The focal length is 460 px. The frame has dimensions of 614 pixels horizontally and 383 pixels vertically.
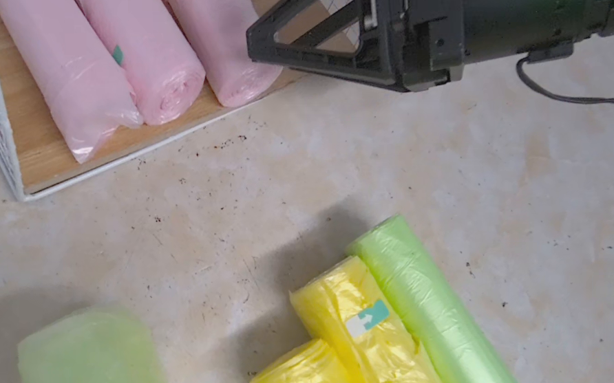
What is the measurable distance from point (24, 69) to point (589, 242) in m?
0.459

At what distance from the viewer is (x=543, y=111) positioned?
0.502m

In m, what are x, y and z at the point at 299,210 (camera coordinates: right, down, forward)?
(-0.009, 0.014, 0.337)

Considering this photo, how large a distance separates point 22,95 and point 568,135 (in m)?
0.471

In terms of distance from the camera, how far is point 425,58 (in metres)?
0.240

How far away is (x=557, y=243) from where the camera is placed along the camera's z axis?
0.435 m

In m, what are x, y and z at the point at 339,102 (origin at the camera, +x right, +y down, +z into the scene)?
(0.021, -0.065, 0.397)

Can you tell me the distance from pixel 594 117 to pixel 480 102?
5.17 inches

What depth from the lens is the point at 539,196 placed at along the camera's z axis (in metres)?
0.450

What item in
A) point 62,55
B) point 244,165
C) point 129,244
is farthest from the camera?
point 244,165

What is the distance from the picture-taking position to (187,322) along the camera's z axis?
26.7 centimetres

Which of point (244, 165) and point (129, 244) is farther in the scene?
point (244, 165)

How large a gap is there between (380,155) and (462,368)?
16.2cm

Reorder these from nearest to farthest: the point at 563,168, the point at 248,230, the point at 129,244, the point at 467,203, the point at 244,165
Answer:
the point at 129,244, the point at 248,230, the point at 244,165, the point at 467,203, the point at 563,168

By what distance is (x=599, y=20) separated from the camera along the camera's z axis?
23.6 centimetres

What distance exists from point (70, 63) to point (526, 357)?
1.175 ft

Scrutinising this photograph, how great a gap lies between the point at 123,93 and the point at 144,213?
7.3 cm

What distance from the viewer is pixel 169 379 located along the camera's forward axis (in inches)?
9.80

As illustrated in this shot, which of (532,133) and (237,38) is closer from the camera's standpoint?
(237,38)

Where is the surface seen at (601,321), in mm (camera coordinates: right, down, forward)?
(217, 96, 419)

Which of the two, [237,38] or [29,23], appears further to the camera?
[237,38]

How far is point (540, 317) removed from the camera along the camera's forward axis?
0.393 meters

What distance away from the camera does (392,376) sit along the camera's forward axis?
0.859 feet
